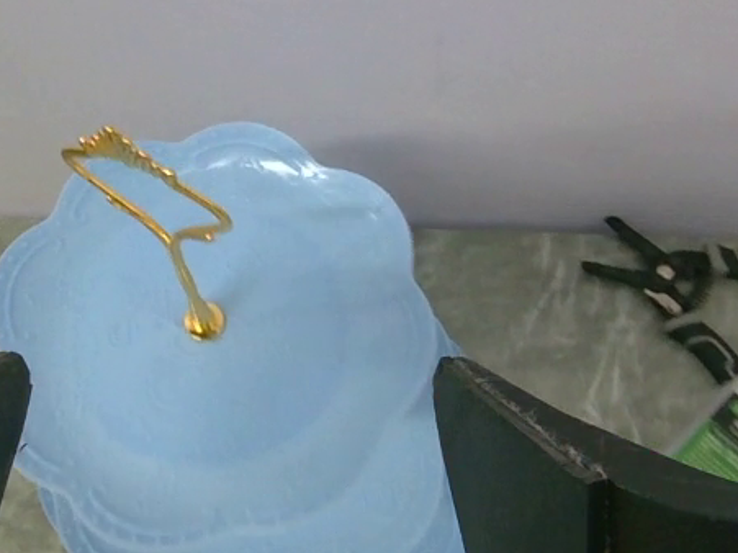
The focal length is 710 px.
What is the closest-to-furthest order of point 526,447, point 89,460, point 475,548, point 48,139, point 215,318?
point 526,447, point 475,548, point 89,460, point 215,318, point 48,139

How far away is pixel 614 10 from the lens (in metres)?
0.34

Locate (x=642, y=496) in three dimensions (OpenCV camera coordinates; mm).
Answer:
(27, 22, 77)

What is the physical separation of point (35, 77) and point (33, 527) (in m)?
0.27

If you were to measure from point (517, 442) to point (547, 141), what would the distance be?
1.137 ft

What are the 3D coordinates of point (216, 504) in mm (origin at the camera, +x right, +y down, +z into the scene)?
(-50, 75, 228)

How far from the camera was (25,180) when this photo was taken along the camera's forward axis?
18.24 inches

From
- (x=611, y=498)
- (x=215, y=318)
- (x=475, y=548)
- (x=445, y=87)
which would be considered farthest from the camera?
(x=445, y=87)

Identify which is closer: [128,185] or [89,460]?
[89,460]

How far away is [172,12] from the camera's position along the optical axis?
34.2cm

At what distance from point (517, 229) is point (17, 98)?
334 millimetres

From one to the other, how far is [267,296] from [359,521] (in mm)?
116

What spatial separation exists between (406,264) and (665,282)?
0.28 m

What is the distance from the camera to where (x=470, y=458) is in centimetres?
12.7

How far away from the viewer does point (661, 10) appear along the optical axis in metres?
0.34

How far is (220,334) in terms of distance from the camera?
246 millimetres

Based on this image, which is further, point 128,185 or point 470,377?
point 128,185

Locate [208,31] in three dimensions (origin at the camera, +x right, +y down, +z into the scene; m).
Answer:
(-0.082, -0.124, 0.352)

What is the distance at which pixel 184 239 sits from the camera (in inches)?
10.02

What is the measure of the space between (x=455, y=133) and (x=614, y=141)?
0.09 meters

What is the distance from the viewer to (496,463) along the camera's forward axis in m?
0.11

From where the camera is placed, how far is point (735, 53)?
0.37 m

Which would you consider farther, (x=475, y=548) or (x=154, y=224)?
(x=154, y=224)
